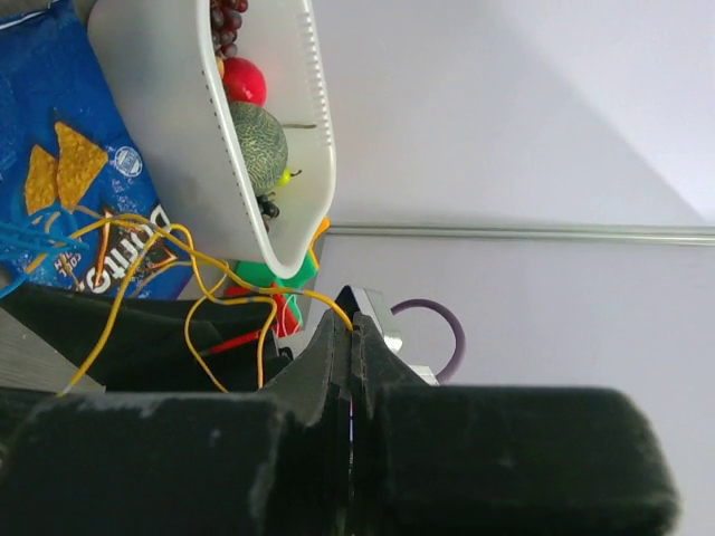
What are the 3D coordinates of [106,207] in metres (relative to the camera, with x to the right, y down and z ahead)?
(-0.238, -0.060, 0.412)

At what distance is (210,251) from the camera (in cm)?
52.4

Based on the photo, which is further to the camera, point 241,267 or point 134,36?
point 241,267

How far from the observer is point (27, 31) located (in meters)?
0.32

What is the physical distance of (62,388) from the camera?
15.64 inches

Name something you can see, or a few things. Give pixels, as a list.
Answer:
- yellow cable (318, 297)

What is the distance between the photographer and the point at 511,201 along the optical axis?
0.99 meters

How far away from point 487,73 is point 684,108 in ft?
1.08

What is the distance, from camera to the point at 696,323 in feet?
2.95

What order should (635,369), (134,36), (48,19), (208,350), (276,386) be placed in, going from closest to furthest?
(276,386), (208,350), (48,19), (134,36), (635,369)

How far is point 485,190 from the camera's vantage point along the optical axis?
0.97 metres

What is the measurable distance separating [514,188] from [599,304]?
318 millimetres

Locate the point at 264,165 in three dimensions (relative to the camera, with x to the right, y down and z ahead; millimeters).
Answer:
(-114, -126, 527)

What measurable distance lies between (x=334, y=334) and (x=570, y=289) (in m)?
0.99

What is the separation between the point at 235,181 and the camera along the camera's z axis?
1.369 feet

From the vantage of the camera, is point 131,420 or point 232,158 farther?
point 232,158

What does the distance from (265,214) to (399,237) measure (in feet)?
1.86

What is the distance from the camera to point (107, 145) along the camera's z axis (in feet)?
1.34
